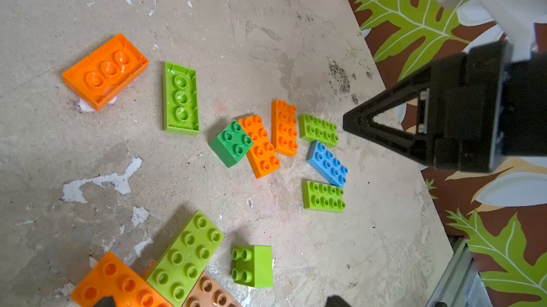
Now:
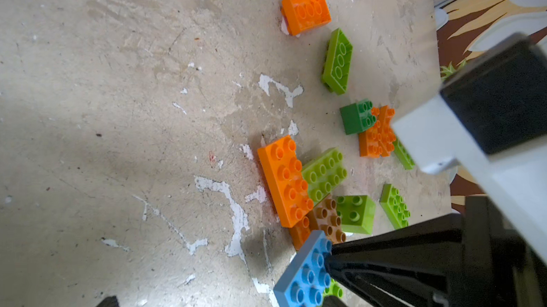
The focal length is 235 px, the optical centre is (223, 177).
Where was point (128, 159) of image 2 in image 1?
out of view
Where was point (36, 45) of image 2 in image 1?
out of view
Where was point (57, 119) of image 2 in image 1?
out of view
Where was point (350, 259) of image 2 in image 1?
moved
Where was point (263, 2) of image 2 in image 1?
[39, 95]
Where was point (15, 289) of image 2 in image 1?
out of view
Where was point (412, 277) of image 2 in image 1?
moved
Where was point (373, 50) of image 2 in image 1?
[241, 44]
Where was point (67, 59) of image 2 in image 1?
out of view
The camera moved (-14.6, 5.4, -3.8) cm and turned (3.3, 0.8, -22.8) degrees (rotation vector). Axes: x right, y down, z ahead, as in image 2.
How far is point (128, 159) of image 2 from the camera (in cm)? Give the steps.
Same point in image 1: out of view, so can't triangulate
Depth by eye ≈ 13.7 cm
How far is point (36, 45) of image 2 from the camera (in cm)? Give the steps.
Same point in image 1: out of view, so can't triangulate
Depth by eye ≈ 11.6 cm
